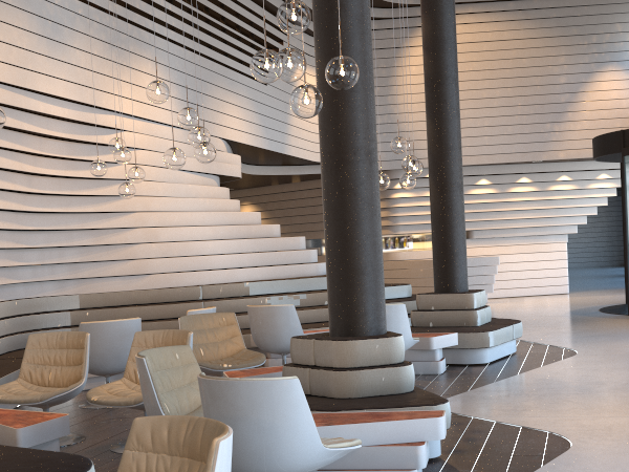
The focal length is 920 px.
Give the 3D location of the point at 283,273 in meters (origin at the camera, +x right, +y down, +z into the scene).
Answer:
(-0.39, 0.48, 11.73)

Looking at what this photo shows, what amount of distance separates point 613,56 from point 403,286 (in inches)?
331

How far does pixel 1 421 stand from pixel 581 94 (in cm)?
1479

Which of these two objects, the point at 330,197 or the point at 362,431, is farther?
the point at 330,197

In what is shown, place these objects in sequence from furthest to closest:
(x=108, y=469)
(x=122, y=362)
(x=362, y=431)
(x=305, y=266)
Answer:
(x=305, y=266), (x=122, y=362), (x=108, y=469), (x=362, y=431)

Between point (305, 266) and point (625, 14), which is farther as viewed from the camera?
point (625, 14)

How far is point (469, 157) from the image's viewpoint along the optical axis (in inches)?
709

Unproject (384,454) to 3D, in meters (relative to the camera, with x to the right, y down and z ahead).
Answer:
(0.36, 1.13, 4.74)

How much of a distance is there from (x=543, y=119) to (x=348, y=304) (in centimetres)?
1305

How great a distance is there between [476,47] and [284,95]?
4363mm

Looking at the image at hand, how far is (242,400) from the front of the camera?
12.7 ft

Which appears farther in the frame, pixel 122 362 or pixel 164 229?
pixel 164 229

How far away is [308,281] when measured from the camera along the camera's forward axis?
11.6 meters

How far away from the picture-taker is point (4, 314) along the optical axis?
9.37m

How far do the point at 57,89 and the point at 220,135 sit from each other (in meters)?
4.17

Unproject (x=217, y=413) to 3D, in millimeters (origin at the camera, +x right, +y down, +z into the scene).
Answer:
(-420, 770, 3963)

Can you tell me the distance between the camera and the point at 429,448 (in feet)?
17.7

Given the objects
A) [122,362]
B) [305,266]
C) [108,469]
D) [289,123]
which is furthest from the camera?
[289,123]

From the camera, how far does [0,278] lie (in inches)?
360

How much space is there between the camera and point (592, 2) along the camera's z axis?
58.6ft

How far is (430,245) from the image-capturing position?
19348mm

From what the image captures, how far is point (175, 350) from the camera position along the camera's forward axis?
5405 mm

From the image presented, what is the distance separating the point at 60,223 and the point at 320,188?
34.9 ft
